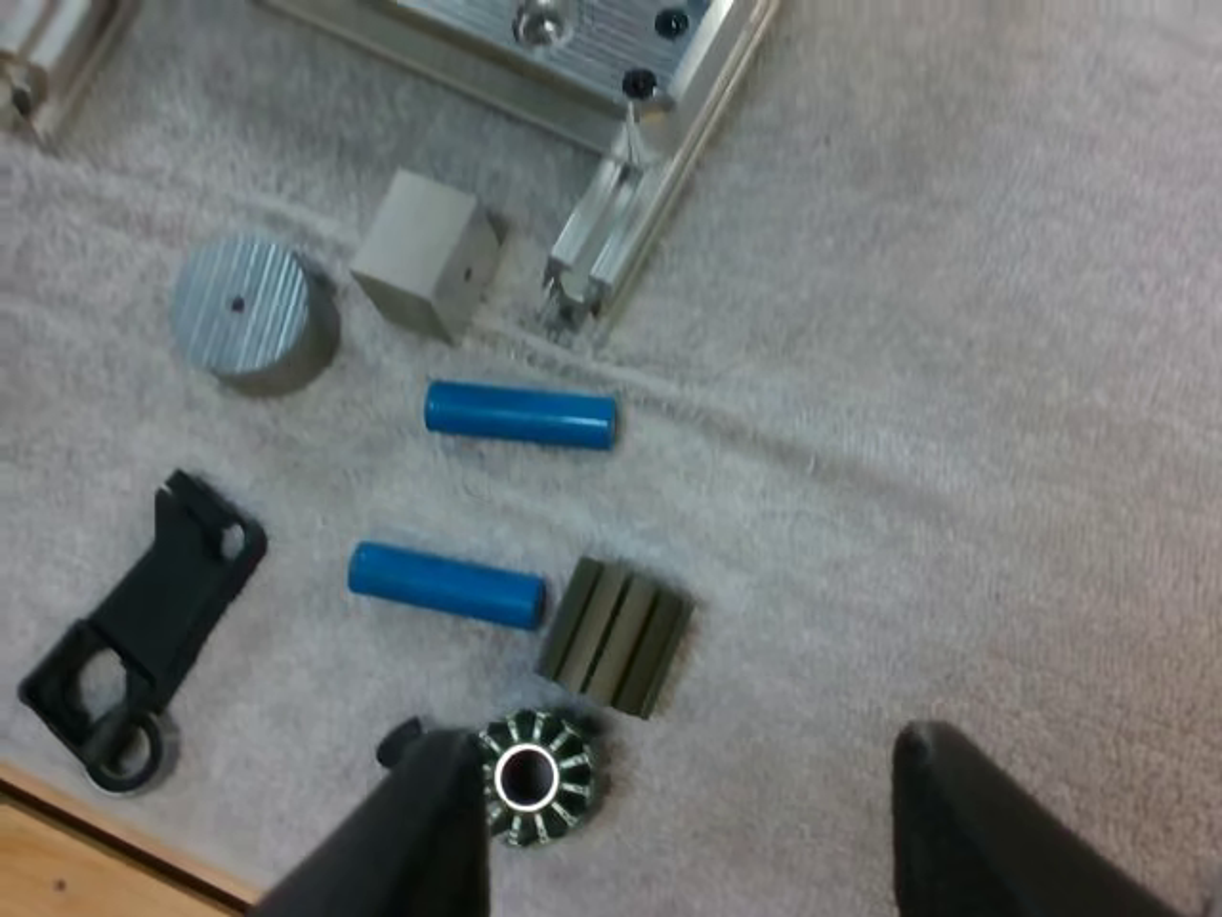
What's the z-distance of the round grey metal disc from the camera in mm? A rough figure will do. Approximately 394 millimeters
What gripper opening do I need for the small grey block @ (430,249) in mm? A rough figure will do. Approximately 45 millimeters
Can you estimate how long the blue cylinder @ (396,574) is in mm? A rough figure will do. Approximately 66 millimeters
